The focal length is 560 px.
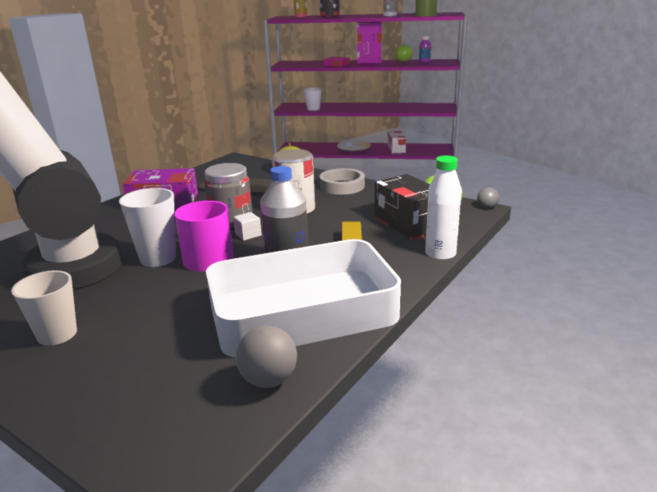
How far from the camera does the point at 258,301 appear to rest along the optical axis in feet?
2.532

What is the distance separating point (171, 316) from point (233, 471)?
11.34 inches

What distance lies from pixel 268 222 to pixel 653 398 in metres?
1.437

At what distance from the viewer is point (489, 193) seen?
1019 mm

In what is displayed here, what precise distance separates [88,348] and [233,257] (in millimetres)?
274

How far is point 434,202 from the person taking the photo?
0.836m

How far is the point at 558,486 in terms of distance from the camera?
4.573 feet

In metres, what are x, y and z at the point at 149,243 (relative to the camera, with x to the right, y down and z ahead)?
(-0.274, -0.004, 0.854)

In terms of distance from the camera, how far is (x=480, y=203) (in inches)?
40.63

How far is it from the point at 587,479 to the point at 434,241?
0.947 m

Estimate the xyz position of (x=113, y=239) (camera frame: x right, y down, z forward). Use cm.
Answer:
(-34.3, -1.1, 89.2)

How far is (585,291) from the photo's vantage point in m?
2.203

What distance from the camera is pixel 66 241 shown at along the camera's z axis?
81.4 centimetres

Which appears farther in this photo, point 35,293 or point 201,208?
point 201,208

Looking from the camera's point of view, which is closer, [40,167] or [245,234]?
[40,167]

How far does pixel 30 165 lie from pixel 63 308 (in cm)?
21.1

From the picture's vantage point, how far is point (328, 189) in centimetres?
113.7

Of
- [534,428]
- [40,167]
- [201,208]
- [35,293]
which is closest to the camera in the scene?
[35,293]

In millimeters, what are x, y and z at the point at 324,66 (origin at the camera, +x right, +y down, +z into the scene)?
(-16, -785, 2433)

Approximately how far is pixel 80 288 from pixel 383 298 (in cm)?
45.4

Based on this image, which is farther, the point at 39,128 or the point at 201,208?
the point at 201,208

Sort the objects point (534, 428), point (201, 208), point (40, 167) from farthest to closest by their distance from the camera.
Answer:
point (534, 428), point (201, 208), point (40, 167)

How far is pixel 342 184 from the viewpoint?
3.677ft
